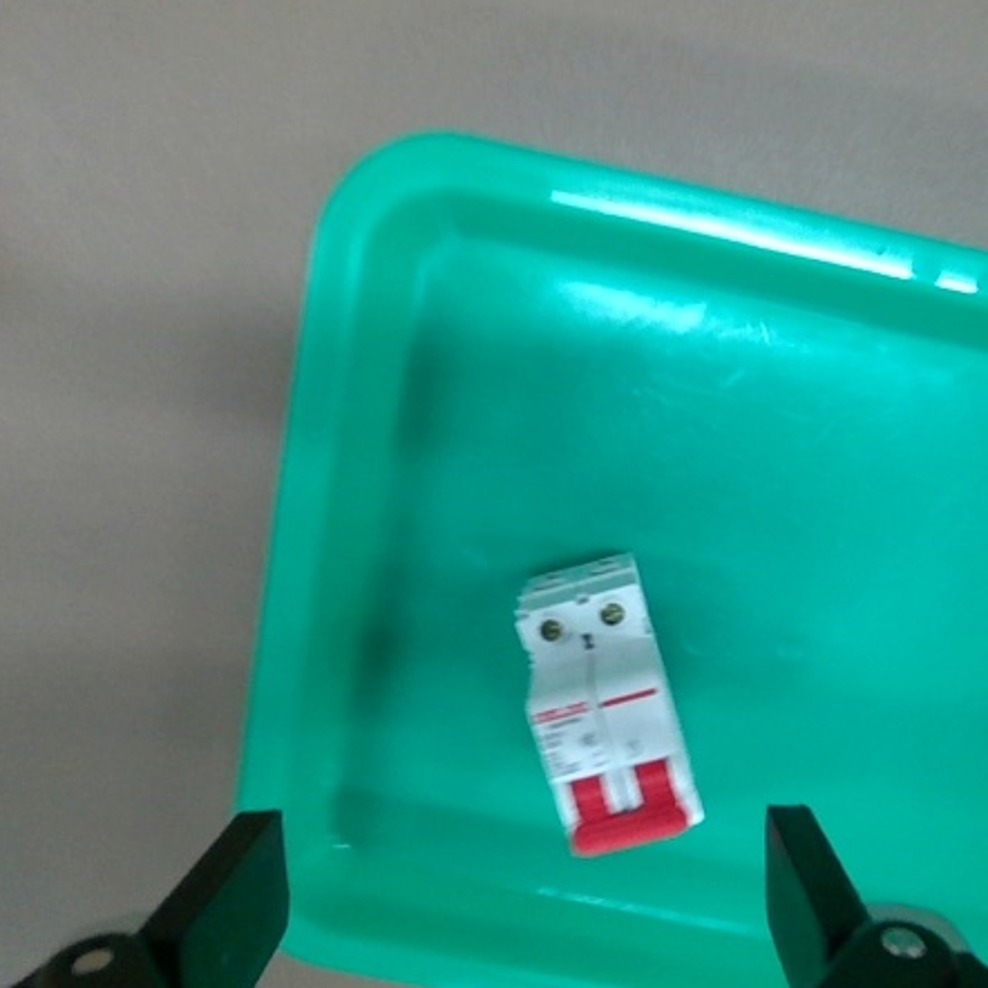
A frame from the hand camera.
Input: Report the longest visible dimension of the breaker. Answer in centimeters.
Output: 8.3
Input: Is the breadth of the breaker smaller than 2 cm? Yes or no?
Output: no
